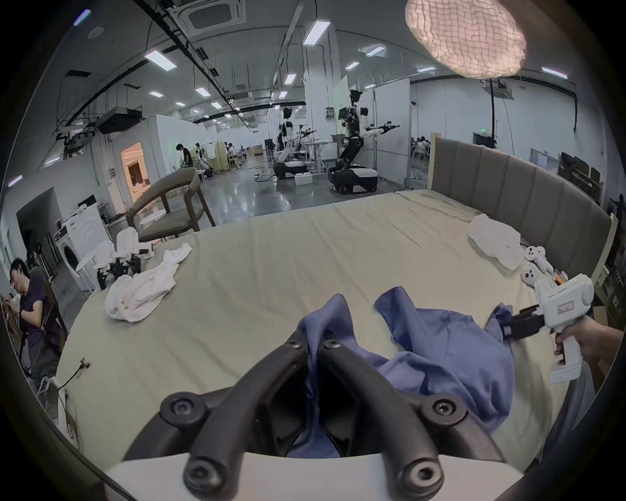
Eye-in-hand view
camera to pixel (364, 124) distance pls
2.023 m.
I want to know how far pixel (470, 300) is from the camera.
0.329 m.
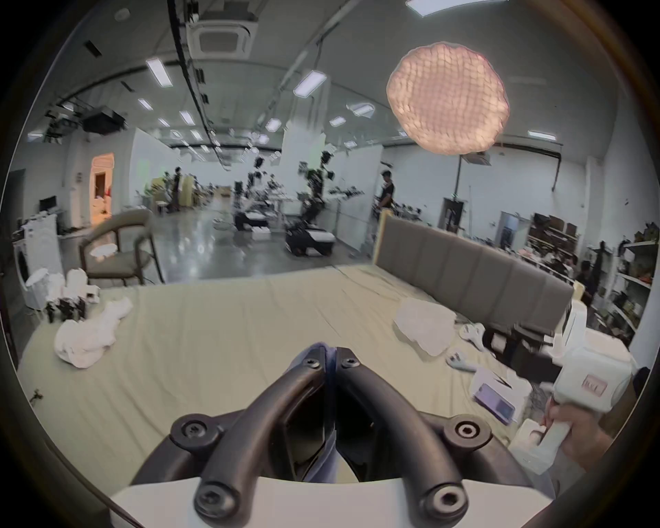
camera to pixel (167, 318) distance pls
0.518 m.
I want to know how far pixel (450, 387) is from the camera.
0.428 m.
